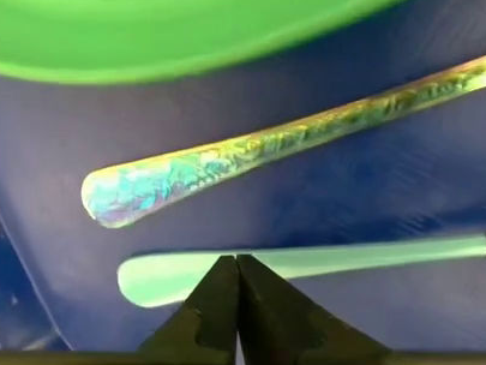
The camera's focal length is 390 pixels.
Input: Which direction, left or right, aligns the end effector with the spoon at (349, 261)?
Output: The spoon at (349, 261)? right.
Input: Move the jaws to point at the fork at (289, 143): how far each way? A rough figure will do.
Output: Move 2 centimeters to the right and 3 centimeters up to align with the fork at (289, 143).
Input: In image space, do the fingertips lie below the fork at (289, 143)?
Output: Yes.
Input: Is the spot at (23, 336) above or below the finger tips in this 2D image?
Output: In the 2D image, the spot at (23, 336) is below the finger tips.
